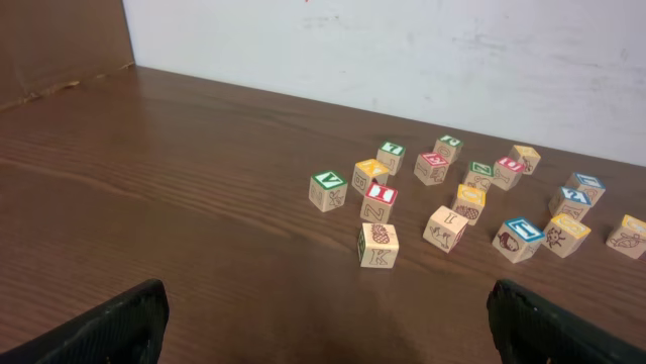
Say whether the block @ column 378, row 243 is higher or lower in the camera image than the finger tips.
higher

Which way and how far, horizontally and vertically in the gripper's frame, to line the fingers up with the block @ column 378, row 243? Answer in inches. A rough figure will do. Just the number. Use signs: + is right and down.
(2, 4)

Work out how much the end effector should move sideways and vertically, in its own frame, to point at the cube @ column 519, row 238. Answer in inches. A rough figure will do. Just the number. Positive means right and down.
(7, 5)

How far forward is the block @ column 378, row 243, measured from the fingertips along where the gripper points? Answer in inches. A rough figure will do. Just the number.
6

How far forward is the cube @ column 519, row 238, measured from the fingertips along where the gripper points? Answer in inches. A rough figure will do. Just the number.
7

